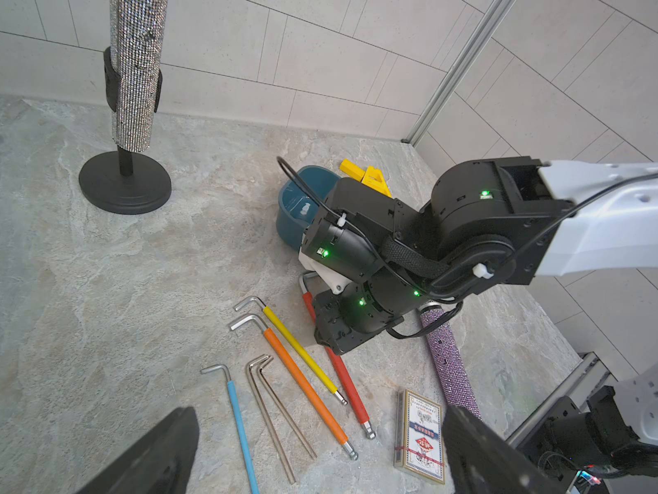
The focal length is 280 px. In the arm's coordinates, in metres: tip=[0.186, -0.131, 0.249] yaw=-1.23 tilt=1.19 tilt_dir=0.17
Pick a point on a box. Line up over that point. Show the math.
Box: at (420, 414)
Spot straight below the gripper: (230, 468)
Error right in the picture ≈ 0.229 m
Error up in the picture ≈ 0.058 m
Picture right, in the arm's axes = (cos(yaw), sin(yaw)) = (cos(-1.23), sin(-1.23)) = (0.334, -0.942)
Picture up, in the arm's axes = (-sin(yaw), cos(yaw)) = (0.942, 0.334)
Move = error right × picture right + error up × picture up = 0.229 × (0.334, -0.942) + 0.058 × (0.942, 0.334) = (0.131, -0.196) m
Goal = tip + move = (0.186, -0.131) + (0.131, -0.196) = (0.317, -0.327) m
Length of the move = √(0.131² + (-0.196)²) = 0.236 m
Already lined up (within 0.02 m)? 0.236 ≥ 0.02, so no
